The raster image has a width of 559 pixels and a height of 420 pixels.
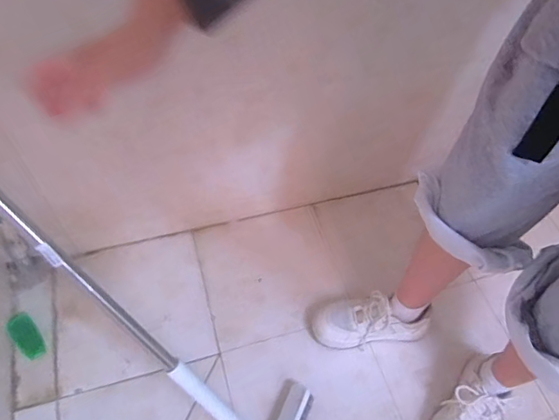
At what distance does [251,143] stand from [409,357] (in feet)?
1.765

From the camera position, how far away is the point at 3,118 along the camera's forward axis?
0.594 metres

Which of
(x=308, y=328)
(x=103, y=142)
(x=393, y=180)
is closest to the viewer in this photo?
(x=103, y=142)

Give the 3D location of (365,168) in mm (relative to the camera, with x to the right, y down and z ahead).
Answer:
(204, -99, 1024)

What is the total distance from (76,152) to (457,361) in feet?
2.744

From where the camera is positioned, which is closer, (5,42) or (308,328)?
(5,42)

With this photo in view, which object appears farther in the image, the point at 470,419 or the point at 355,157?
the point at 355,157

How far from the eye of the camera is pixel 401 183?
3.689 feet

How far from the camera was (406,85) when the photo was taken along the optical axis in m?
0.834

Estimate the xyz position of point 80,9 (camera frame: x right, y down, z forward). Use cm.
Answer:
(-24.7, -24.9, 53.5)

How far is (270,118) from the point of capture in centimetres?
78.6

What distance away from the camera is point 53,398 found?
2.553ft

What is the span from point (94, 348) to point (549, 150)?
0.829 meters

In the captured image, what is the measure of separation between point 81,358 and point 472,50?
0.945m

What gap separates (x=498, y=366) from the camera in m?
0.769

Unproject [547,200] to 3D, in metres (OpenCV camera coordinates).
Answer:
(0.343, -0.013, 0.548)

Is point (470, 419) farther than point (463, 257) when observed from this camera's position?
Yes

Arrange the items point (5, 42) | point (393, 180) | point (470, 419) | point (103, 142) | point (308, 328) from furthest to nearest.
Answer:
point (393, 180) > point (308, 328) > point (470, 419) > point (103, 142) > point (5, 42)

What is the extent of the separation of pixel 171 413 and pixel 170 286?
0.249 metres

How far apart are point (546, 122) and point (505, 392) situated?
20.94 inches

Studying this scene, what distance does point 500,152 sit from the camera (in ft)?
1.669

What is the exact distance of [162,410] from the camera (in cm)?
78.9

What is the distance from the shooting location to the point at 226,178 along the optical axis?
88.5 cm
